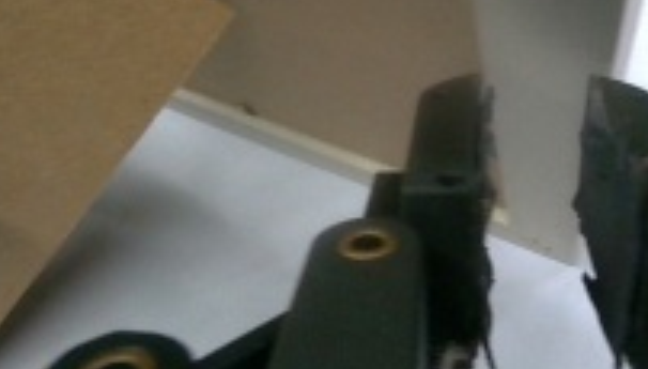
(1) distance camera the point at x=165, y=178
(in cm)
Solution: 27.5 centimetres.
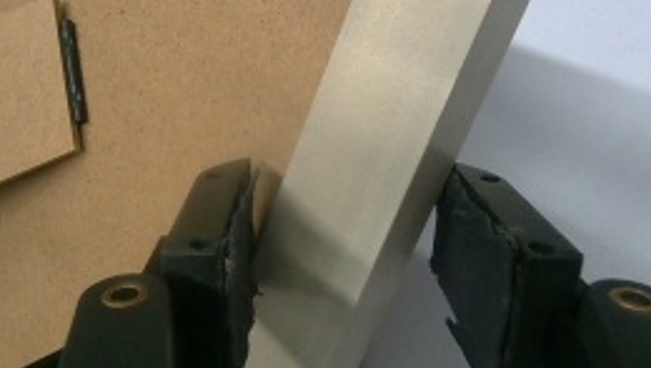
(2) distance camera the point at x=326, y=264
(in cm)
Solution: 9.3 centimetres.
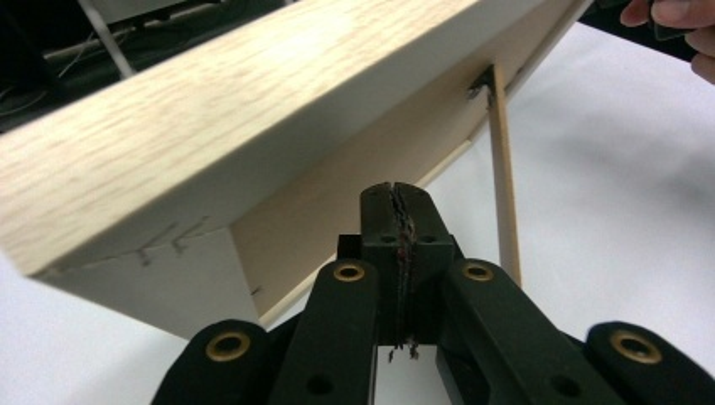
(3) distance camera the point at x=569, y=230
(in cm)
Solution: 26.2 centimetres.
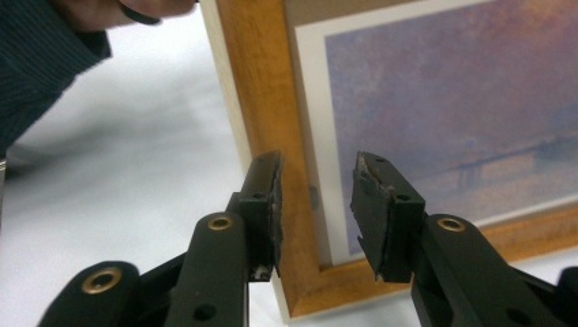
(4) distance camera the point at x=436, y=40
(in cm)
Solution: 12.1 centimetres.
